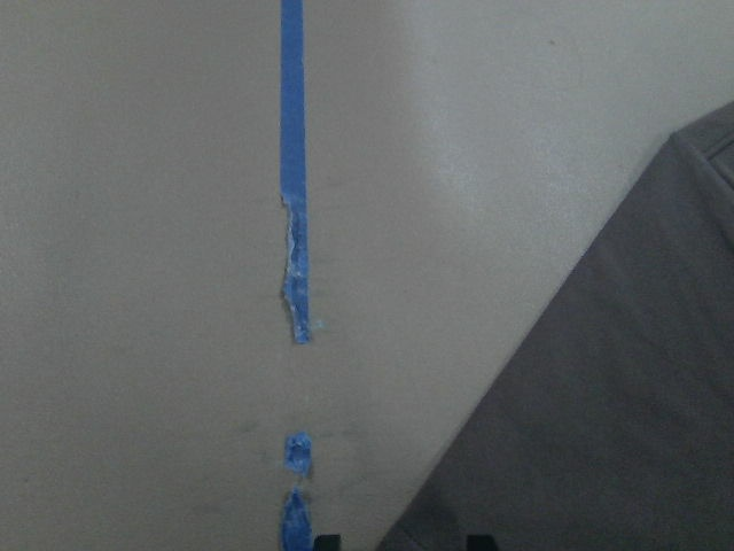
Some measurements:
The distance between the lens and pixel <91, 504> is 160 millimetres.
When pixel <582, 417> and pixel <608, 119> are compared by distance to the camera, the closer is pixel <582, 417>.
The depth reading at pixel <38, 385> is 172 millimetres.
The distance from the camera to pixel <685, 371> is 191 millimetres.
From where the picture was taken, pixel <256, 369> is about 180 millimetres away.
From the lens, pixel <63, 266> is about 189 millimetres away.
